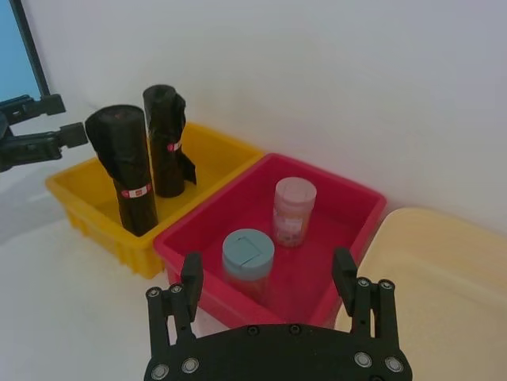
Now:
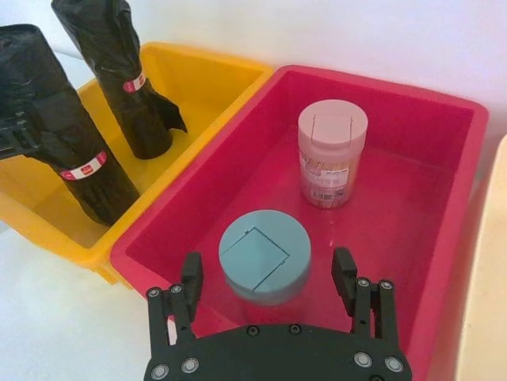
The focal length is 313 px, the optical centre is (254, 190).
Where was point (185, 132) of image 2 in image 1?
[194, 184]
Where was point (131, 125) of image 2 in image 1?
[162, 172]
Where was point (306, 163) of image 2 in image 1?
[277, 213]
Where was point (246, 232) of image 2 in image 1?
[239, 238]
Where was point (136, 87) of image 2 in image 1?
[174, 148]
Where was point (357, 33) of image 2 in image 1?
[317, 142]
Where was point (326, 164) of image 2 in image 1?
[289, 215]
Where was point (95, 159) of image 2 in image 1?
[145, 187]
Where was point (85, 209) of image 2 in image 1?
[124, 220]
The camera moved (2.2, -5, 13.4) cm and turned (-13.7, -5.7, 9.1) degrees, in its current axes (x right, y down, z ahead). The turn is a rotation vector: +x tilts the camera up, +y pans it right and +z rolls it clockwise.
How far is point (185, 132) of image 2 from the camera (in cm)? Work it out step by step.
In image 1: (194, 184)
Lens distortion: small
With the camera's turn undone = (194, 184) rotated by (13.7, 5.7, -9.1) degrees = (218, 116)
Shift in x = 218 - 185 = 33 px
Pixels from centre = 218 - 254 = -36 px
Depth = (focal length × move right - pixels from centre × move ahead) / shift = (313 × 2.2 - (-36) × 13.4) / 33 = (688.6 - (-482.4)) / 33 = 1171 / 33 = 35.5 cm
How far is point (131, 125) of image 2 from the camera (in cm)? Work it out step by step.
In image 1: (162, 172)
Lens distortion: small
With the camera's turn undone = (162, 172) rotated by (13.7, 5.7, -9.1) degrees = (185, 109)
Shift in x = 185 - 131 = 54 px
Pixels from centre = 185 - 254 = -69 px
Depth = (focal length × move right - pixels from centre × move ahead) / shift = (313 × 2.2 - (-69) × 13.4) / 54 = (688.6 - (-924.6)) / 54 = 1613.2 / 54 = 29.9 cm
